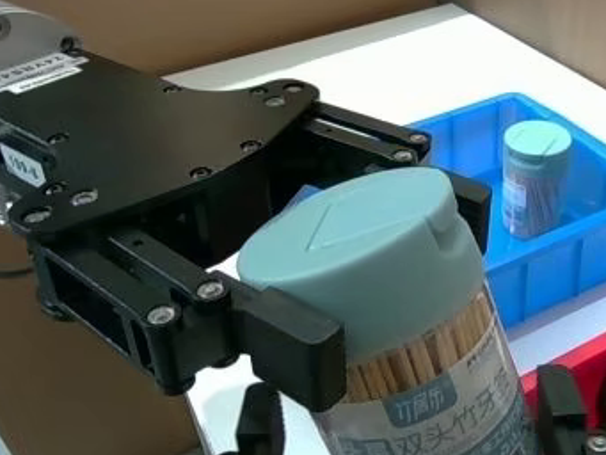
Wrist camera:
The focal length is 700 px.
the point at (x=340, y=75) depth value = 31 inches
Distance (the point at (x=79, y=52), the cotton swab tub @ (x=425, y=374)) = 6 inches
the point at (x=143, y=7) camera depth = 31 inches
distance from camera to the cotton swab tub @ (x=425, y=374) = 5 inches
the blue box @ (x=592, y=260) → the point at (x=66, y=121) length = 15 inches
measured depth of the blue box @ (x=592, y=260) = 18 inches
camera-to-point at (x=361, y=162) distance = 7 inches
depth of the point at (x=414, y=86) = 29 inches
